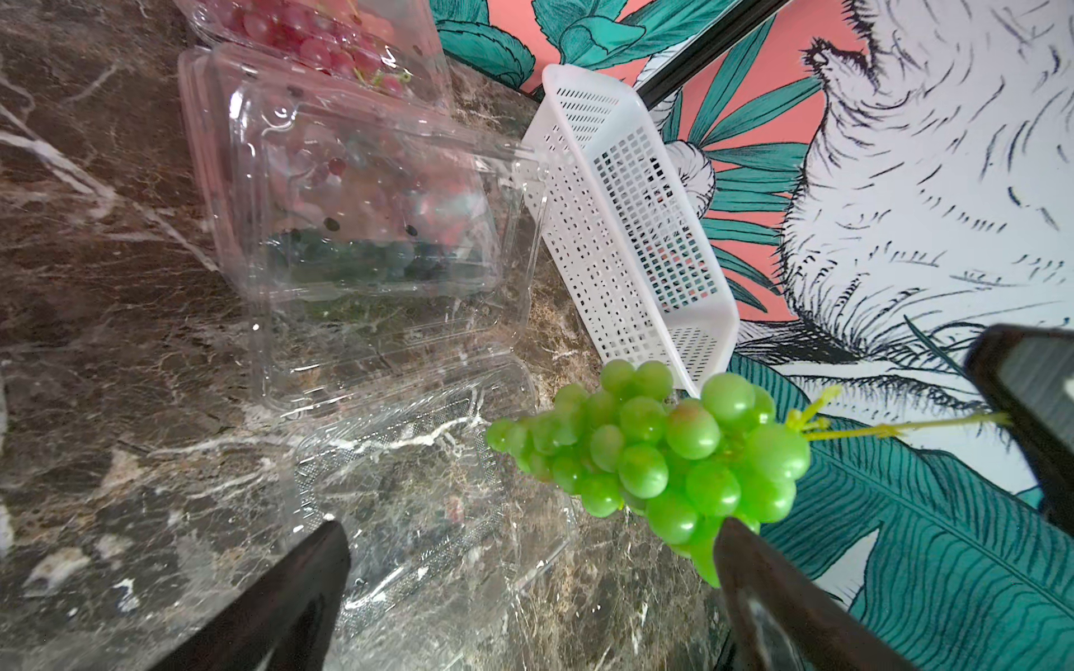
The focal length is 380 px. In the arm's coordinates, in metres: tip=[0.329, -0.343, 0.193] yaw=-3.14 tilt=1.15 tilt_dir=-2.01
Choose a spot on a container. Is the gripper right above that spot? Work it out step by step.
Container: pixel (386, 369)
Going straight down, the gripper lands at: (304, 543)
Error right in the picture ≈ 0.025 m
Error up in the picture ≈ 0.101 m
Picture right, in the arm's axes = (cos(yaw), sin(yaw)) = (cos(-3.14), sin(-3.14)) = (-1.000, -0.002)
Picture up, in the arm's axes = (-sin(yaw), cos(yaw)) = (0.002, -1.000)
Move = error right * picture right + error up * picture up = 0.025 * (-1.000, -0.002) + 0.101 * (0.002, -1.000) = (-0.025, -0.101) m
Goal = tip + move = (0.329, -0.343) + (-0.025, -0.101) = (0.304, -0.444) m
Length of the move = sqrt((-0.025)^2 + (-0.101)^2) = 0.104 m
Lined up (within 0.02 m)? 0.104 >= 0.02, so no
